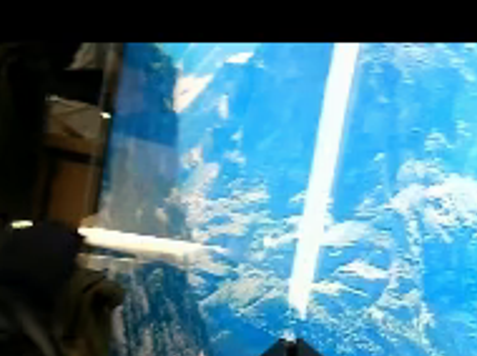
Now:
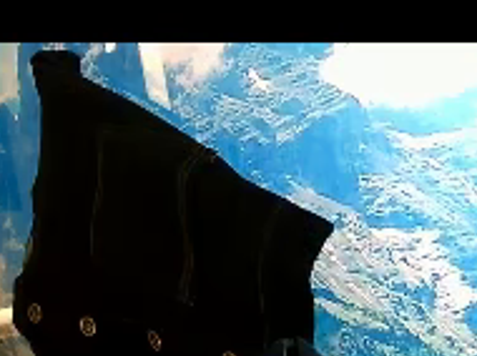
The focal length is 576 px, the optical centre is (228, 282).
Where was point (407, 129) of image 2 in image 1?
out of view
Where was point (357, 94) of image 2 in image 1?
out of view
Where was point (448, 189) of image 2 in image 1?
out of view
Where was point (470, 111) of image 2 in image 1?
out of view
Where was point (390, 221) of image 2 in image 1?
out of view
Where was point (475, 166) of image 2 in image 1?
out of view
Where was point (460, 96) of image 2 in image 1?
out of view
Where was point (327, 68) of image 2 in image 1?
out of view
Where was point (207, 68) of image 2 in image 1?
out of view
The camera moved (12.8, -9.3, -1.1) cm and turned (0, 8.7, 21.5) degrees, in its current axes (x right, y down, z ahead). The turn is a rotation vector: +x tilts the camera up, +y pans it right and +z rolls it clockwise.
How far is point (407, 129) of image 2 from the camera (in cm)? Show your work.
In image 1: out of view, so can't triangulate
Depth by eye ≈ 43.5 cm
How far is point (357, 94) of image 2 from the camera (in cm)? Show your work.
In image 1: out of view, so can't triangulate
Depth by eye ≈ 45.7 cm
